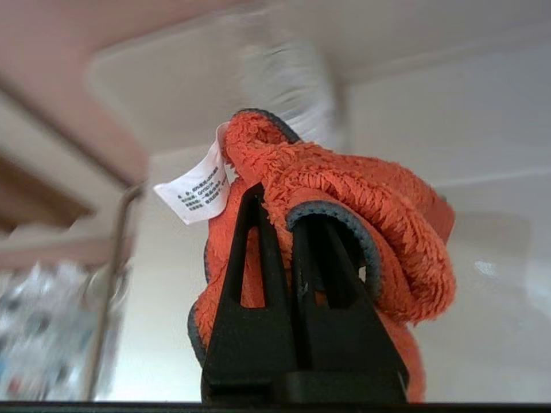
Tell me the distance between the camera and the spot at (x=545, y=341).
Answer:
27.3 cm
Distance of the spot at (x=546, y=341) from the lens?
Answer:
27.3 cm
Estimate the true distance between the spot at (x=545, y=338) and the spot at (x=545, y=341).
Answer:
0.2 cm
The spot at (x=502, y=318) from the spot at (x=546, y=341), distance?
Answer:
2.9 cm
